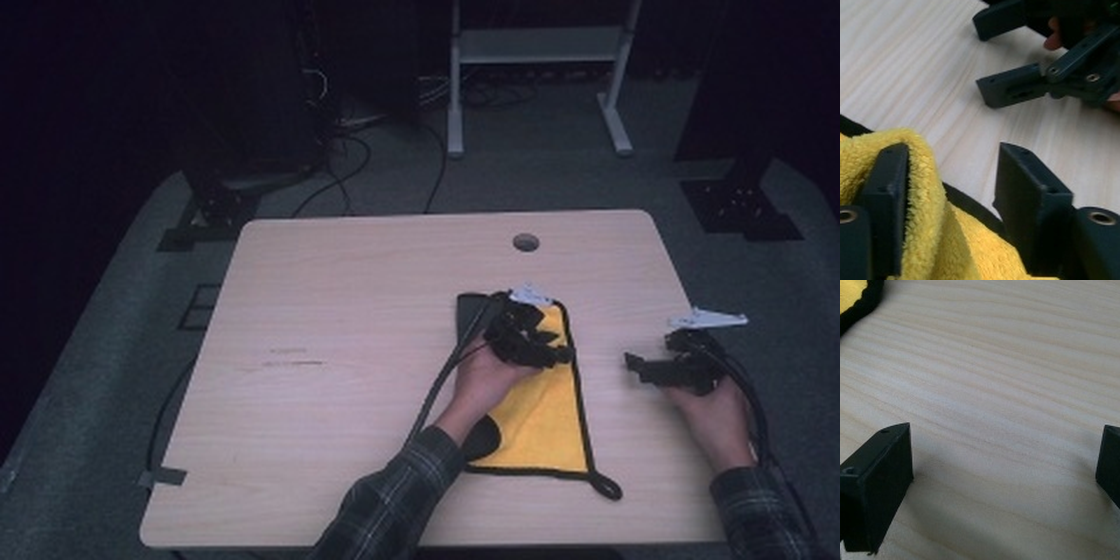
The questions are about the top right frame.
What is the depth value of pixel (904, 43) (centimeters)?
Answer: Approx. 22.5 cm.
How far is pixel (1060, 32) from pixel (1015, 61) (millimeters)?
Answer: Approx. 40 mm.
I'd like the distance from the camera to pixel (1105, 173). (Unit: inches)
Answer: Approx. 8.9 in.
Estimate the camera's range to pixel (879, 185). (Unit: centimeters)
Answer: Approx. 7.0 cm.
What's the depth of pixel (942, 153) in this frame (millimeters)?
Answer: Approx. 177 mm.
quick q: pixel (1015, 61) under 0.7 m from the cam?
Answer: Yep.
